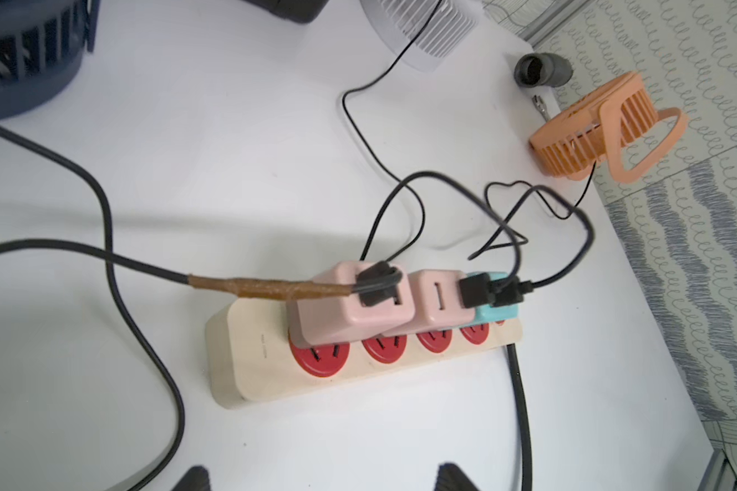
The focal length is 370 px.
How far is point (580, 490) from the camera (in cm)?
31.7
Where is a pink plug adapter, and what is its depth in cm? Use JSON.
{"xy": [436, 284], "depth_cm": 17.7}
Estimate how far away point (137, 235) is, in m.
0.180
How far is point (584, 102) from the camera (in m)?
0.460
